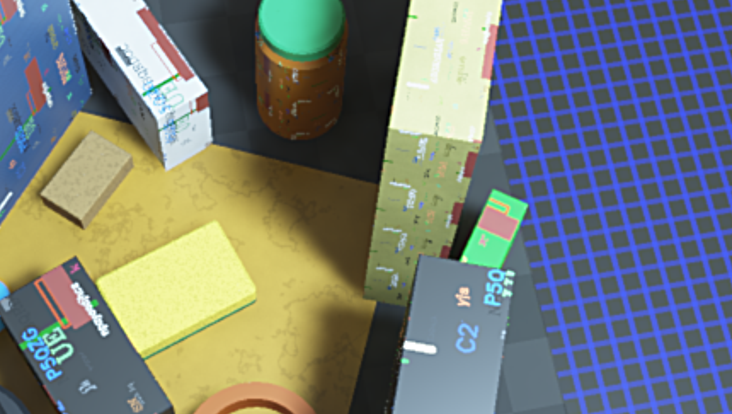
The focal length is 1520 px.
Which is closer: the point at (89, 304), the point at (567, 392)? -> The point at (89, 304).
Measured from the camera, is the point at (273, 188) farther than the point at (549, 116)? (Y/N) -> N.
The point at (278, 133) — depth? No need to be exact. -> Around 115 cm.
Report the depth value at the point at (310, 159). No need to be exact. -> Around 115 cm.
Q: distance between the point at (278, 133) and the point at (366, 171)? No need to be exact. -> Around 7 cm.
How far does the camera sit from the point at (366, 171)? No need to be exact. -> Around 115 cm.
Estimate the real-world distance between the point at (89, 304) and the point at (273, 188). No need to be exact. -> Around 19 cm.
Using depth, how far is the point at (567, 392) from the point at (310, 159)? No need to be exact. -> Around 68 cm.
